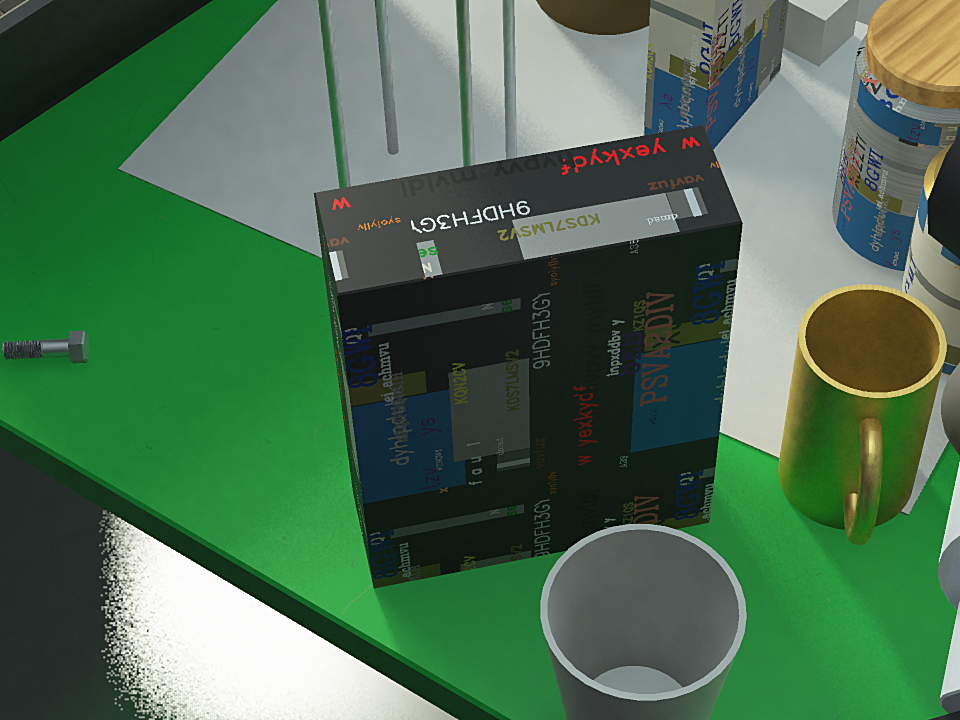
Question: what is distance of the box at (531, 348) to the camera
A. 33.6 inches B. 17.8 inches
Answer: A

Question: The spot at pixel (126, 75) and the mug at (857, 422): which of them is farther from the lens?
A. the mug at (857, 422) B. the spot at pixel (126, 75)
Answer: B

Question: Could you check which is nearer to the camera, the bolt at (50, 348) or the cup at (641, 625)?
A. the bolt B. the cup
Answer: B

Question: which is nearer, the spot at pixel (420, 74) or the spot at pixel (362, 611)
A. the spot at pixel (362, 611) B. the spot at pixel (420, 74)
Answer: A

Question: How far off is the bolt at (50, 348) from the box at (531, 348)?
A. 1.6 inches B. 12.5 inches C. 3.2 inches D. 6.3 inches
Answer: B

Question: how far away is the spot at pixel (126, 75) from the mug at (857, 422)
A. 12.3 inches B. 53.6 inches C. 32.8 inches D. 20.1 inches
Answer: D

